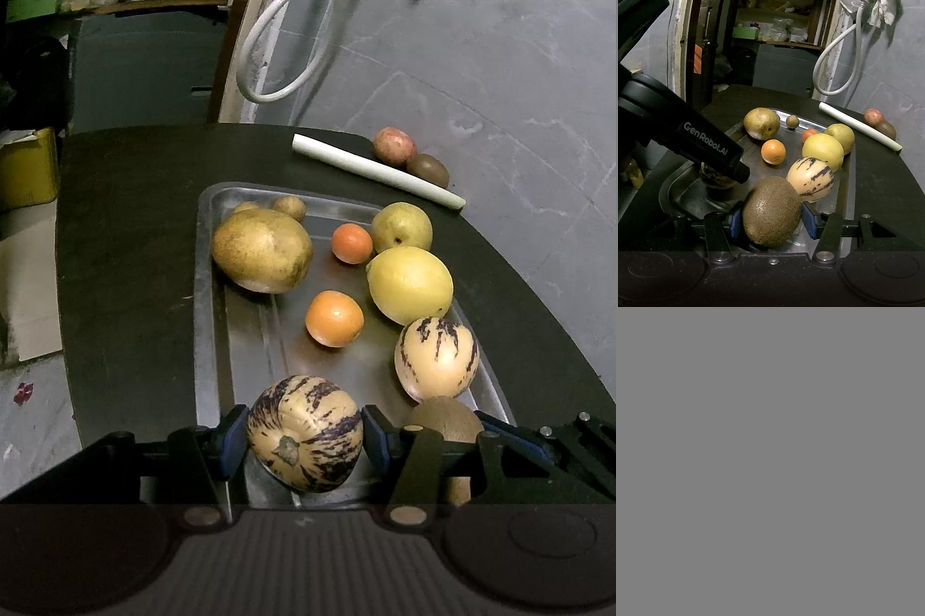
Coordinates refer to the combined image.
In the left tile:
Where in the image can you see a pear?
(402, 228)

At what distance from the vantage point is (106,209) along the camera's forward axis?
0.249 metres

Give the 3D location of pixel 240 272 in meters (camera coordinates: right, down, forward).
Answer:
(-0.041, -0.022, 0.209)

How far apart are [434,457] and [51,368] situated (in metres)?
1.109

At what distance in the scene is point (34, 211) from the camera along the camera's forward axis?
1.182 meters

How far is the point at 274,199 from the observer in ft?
1.011

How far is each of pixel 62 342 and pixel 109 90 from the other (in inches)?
38.05

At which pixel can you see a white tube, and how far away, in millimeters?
[375,168], 415 millimeters

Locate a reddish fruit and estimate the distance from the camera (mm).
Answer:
(393,144), 467 mm

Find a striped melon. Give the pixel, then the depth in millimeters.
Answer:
[304,432], 130 millimeters

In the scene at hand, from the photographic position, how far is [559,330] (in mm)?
355

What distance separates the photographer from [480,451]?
0.085 m

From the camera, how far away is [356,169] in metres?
0.416

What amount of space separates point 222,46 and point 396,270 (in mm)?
771

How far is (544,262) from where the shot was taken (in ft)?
1.235

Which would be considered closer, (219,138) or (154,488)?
(154,488)

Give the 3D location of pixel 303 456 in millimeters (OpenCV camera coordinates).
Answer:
(-2, 58, 129)

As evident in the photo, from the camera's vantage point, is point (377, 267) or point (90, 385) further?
point (377, 267)

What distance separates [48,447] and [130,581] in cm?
98.2

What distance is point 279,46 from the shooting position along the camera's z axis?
58.5 centimetres

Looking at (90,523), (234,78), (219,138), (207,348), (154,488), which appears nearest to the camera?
(90,523)

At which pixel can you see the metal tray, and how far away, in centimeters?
[208, 303], 19.8 centimeters

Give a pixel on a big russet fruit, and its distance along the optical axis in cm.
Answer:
(262, 250), 20.1 cm
